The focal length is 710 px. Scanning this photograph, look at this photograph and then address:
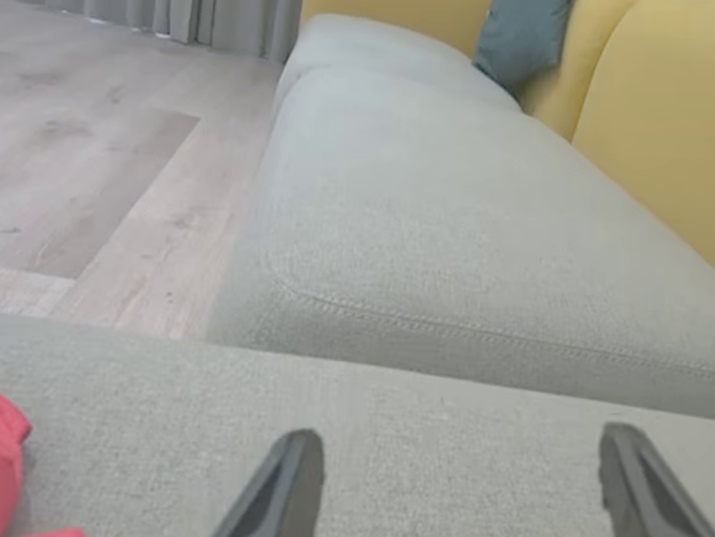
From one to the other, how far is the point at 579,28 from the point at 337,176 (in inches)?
44.17

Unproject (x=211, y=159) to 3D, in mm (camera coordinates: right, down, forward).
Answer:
(-369, -274, 1980)

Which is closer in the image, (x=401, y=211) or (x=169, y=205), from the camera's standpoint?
(x=401, y=211)

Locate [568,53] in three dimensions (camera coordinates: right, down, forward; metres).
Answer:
(0.491, -0.495, 1.684)

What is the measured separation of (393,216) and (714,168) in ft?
1.848

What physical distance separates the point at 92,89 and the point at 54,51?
48.9 cm

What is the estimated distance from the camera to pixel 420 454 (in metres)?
0.314

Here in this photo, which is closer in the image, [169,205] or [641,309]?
[641,309]

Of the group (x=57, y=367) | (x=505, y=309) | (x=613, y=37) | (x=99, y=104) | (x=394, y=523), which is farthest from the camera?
(x=99, y=104)

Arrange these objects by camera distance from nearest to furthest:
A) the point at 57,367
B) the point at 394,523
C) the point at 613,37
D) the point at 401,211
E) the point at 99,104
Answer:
the point at 394,523, the point at 57,367, the point at 401,211, the point at 613,37, the point at 99,104

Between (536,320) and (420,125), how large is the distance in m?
0.518

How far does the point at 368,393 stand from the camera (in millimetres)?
370

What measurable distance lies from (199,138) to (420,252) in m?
1.634

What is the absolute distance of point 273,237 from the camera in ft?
2.099

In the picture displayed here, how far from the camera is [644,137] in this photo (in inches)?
48.21

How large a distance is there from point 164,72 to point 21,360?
2660 mm

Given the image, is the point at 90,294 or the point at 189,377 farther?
the point at 90,294

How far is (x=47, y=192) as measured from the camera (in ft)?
5.014

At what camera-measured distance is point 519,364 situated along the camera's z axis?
0.558 m

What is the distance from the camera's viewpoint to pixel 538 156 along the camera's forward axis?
1073 mm

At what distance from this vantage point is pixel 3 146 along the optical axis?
173.1cm

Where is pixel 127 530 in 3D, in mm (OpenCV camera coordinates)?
(-78, 89, 242)

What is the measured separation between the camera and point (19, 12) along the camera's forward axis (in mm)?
3294
